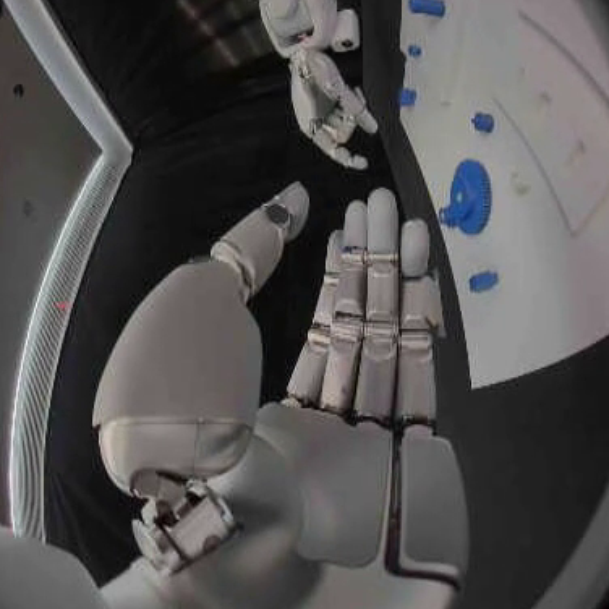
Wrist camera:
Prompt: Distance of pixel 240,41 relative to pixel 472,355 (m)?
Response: 1.536 meters

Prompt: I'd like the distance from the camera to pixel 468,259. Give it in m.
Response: 0.209 meters

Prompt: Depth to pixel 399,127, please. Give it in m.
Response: 0.377 meters

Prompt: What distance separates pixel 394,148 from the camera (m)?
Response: 0.431 meters

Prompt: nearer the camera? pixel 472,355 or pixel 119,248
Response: pixel 472,355

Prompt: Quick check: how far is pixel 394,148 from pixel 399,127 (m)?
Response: 0.055 meters

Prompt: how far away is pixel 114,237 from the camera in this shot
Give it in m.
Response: 1.035 meters

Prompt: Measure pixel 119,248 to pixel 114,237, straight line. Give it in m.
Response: 0.140 meters

